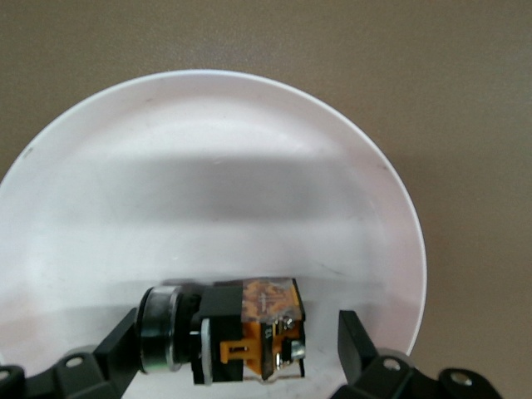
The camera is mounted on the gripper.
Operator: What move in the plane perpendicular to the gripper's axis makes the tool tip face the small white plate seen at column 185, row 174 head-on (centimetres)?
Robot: Left by 2.5 centimetres, up by 7.3 centimetres.
